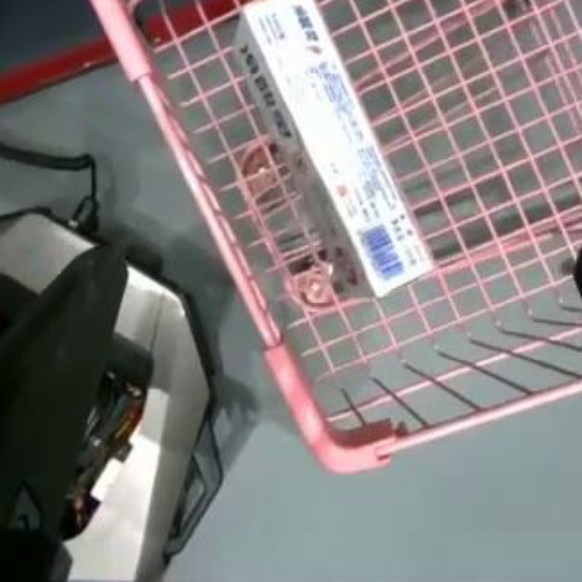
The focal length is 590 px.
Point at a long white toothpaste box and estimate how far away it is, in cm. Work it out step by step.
Location: (314, 119)
Edge pixels: (261, 1), (390, 290)
Size in the image = √((390 − 261)² + (290 − 1)²) = 316 px
Actual size ≈ 19.8 cm
Depth = focal length × actual size ÷ size in the image = 590 × 19.8 ÷ 316 = 37.0 cm
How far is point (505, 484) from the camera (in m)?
1.034
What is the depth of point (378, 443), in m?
0.312
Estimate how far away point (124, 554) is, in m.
0.855
